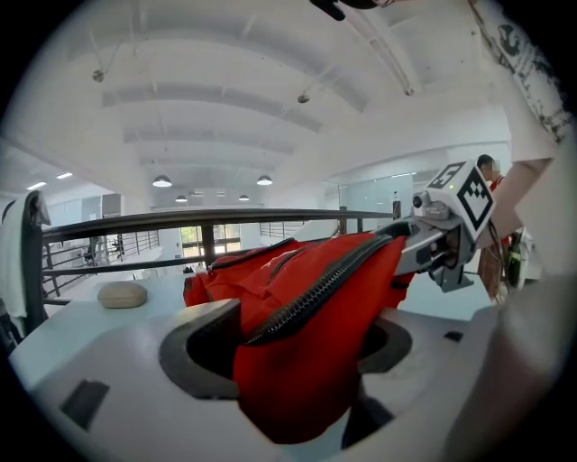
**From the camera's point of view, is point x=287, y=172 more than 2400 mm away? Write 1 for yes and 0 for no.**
1

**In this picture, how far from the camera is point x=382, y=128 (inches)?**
Maybe 89.1 in.

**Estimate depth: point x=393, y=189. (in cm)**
Around 395.5 cm.

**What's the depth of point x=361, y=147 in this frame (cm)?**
Approximately 278.9 cm.

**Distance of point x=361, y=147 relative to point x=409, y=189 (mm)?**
I'd say 2376 mm.

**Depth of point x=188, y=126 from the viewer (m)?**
Roughly 2.734 m from the viewpoint.

